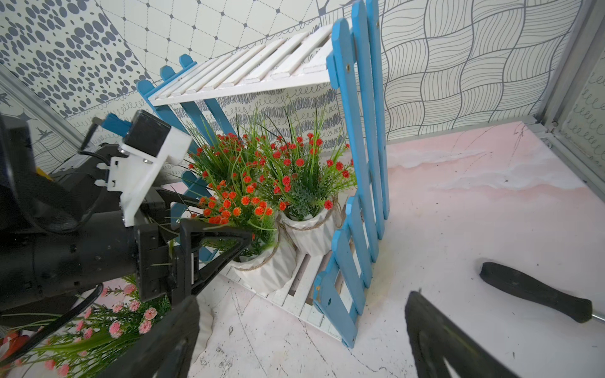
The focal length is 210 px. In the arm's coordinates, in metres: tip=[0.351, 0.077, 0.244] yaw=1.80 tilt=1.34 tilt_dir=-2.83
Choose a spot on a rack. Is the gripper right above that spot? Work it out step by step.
Rack: at (360, 130)
Spot straight below the gripper: below the image
Error right in the image ≈ 0.053 m
Error up in the image ≈ 0.132 m
Image right, in the arm's axes = (cos(yaw), sin(yaw)) = (cos(1.80), sin(1.80)) = (-0.227, 0.974)
Image up, in the arm's axes = (-sin(yaw), cos(yaw)) = (-0.974, -0.227)
Move = error right · image right + error up · image up = 0.053 · (-0.227, 0.974) + 0.132 · (-0.974, -0.227) = (-0.141, 0.022) m
Goal = tip + move = (0.351, 0.077) + (-0.141, 0.022) = (0.210, 0.099) m
Distance to move = √((-0.141)² + 0.022²) = 0.143 m
Lined up (within 0.02 m)? 0.143 ≥ 0.02, so no
